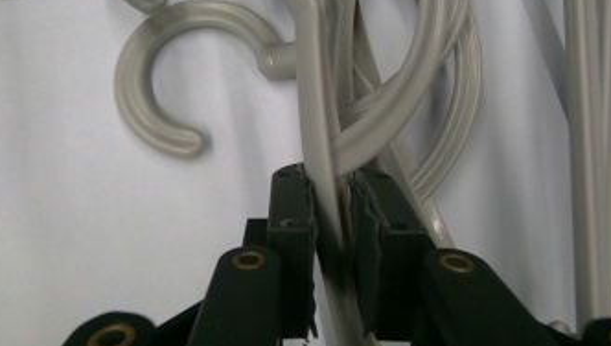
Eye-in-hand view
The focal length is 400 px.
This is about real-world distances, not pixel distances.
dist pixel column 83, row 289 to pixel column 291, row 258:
4 inches
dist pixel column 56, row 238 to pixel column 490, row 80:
7 inches
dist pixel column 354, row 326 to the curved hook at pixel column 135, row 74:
5 inches
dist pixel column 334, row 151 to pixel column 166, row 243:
3 inches
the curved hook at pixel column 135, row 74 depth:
6 inches
